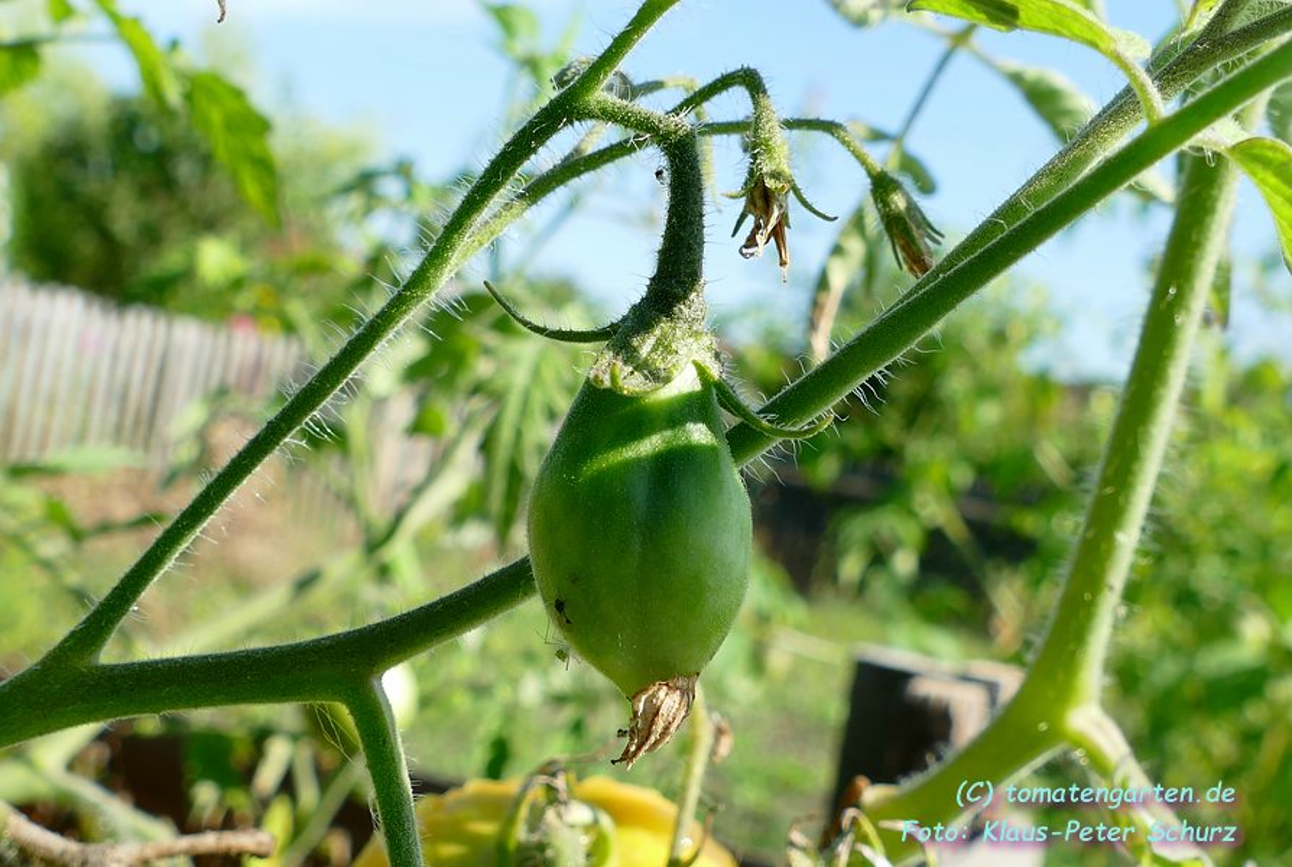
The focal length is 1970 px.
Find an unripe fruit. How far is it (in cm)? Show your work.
Pixel: (642, 544)
Opposite edges: (639, 396), (648, 749)
Size in the image = sqrt((648 - 639)^2 + (749 - 396)^2) = 353 px
Physical size: about 3.8 cm
Depth = focal length * physical size / size in the image = 1970 * 3.8 / 353 = 21.2 cm
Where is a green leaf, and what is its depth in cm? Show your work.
Pixel: (236, 139)
Opposite edges: (200, 72), (278, 224)
Size in the image = sqrt((278 - 200)^2 + (224 - 72)^2) = 171 px
Physical size: about 4.1 cm
Depth = focal length * physical size / size in the image = 1970 * 4.1 / 171 = 47.2 cm
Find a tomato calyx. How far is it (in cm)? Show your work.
Pixel: (655, 344)
Opposite edges: (594, 385), (705, 311)
Size in the image = sqrt((705 - 594)^2 + (385 - 311)^2) = 133 px
Physical size: about 1.5 cm
Depth = focal length * physical size / size in the image = 1970 * 1.5 / 133 = 22.2 cm
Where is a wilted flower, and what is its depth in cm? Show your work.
Pixel: (765, 220)
Opposite edges: (760, 174), (782, 279)
Size in the image = sqrt((782 - 760)^2 + (279 - 174)^2) = 107 px
Physical size: about 1.2 cm
Depth = focal length * physical size / size in the image = 1970 * 1.2 / 107 = 22.1 cm
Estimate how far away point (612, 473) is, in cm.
21.2
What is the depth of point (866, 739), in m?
0.490
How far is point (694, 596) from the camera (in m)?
0.208
